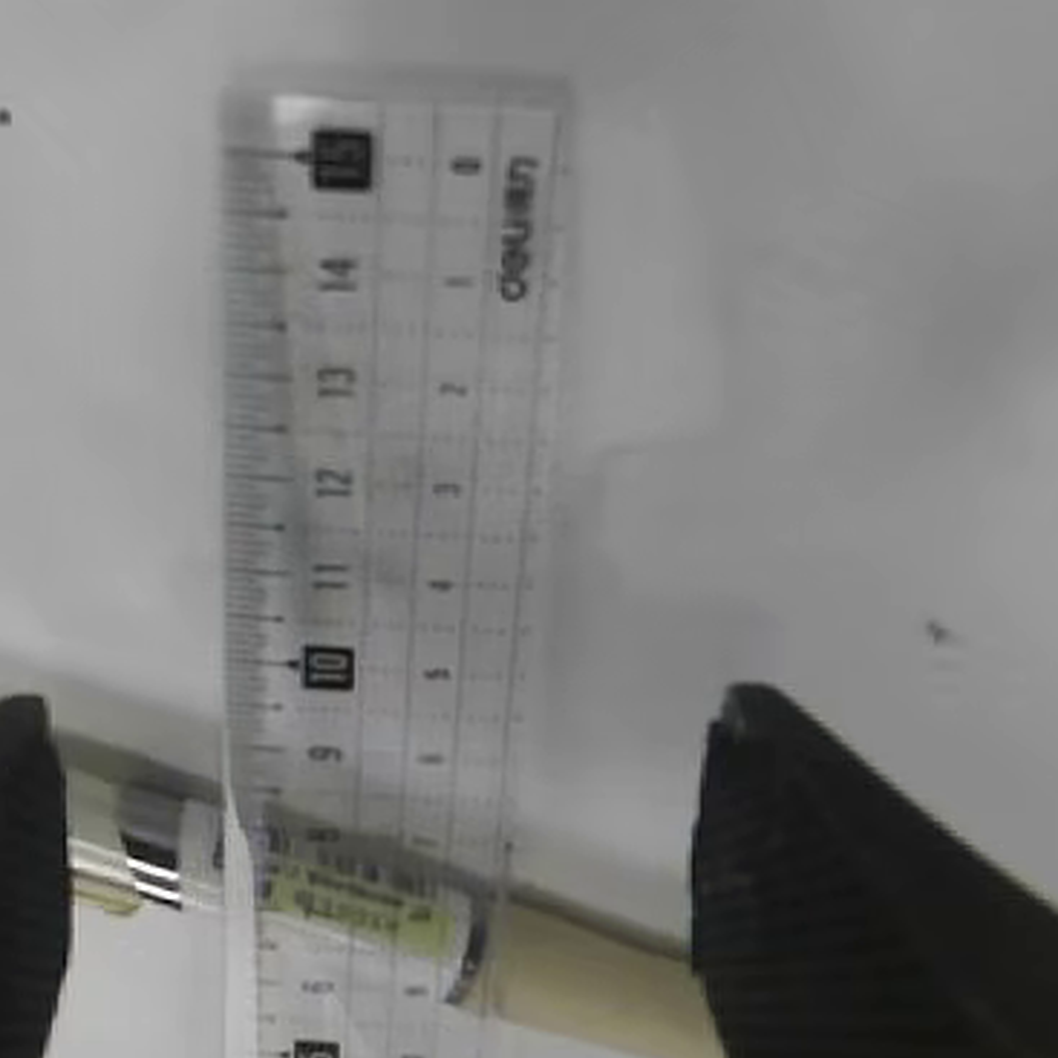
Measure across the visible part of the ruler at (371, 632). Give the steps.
Physical size ≈ 3.2 cm
Opposite edges: (226, 632), (534, 632)
Size in pixels = 534 - 226 = 308 px
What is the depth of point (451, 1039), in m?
0.177
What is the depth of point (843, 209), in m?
0.120
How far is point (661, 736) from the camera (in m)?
0.152
